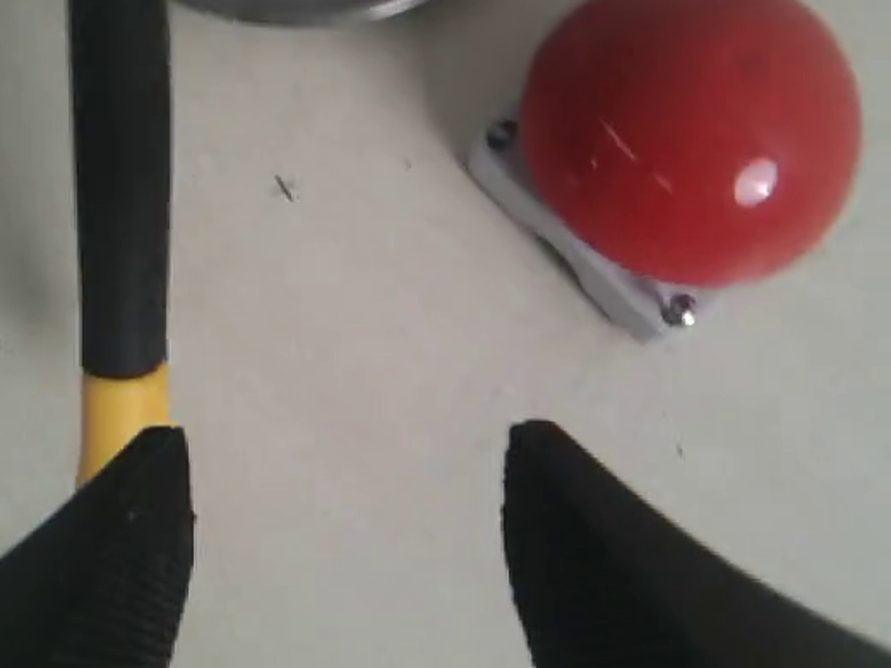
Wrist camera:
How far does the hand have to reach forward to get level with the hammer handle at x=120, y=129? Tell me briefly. Close to 7.9cm.
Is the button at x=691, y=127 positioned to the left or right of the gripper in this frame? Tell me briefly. Pretty sure it's right.
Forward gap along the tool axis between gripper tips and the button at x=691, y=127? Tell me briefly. About 10.7cm, forward only.
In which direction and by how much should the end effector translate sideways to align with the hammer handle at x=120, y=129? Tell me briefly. Estimate: 4.8cm to the left.
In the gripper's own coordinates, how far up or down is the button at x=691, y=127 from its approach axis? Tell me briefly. Move the gripper 2.9cm up.
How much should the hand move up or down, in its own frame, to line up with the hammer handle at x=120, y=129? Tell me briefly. Move 3.5cm up.
